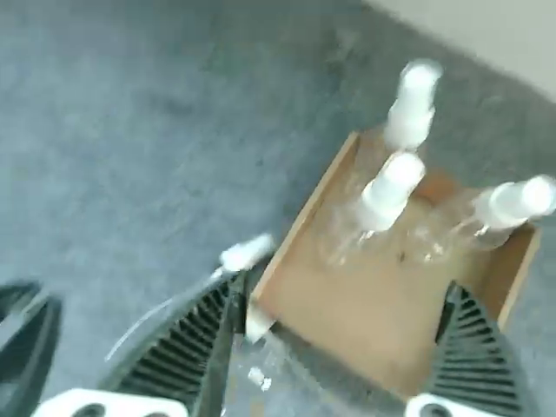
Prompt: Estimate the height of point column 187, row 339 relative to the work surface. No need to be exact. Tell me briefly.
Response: Measured up from the work surface, point column 187, row 339 is at 21 cm.

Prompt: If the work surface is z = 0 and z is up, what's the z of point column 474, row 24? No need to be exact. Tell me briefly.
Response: Measured up from the work surface, point column 474, row 24 is at 3 cm.

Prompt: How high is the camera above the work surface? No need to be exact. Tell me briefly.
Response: The camera is 31 cm above the work surface.

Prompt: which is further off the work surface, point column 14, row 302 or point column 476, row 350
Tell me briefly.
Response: The one that's higher is point column 476, row 350.

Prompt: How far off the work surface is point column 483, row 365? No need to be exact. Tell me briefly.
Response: Relative to the work surface, the height of point column 483, row 365 is 22 cm.

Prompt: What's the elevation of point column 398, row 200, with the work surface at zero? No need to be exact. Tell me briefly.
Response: Measured up from the work surface, point column 398, row 200 is at 13 cm.

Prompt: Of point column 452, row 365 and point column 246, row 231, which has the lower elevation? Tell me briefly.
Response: Of point column 452, row 365 and point column 246, row 231, point column 246, row 231 is lower.

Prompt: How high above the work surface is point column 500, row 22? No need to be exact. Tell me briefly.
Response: Relative to the work surface, the height of point column 500, row 22 is 4 cm.

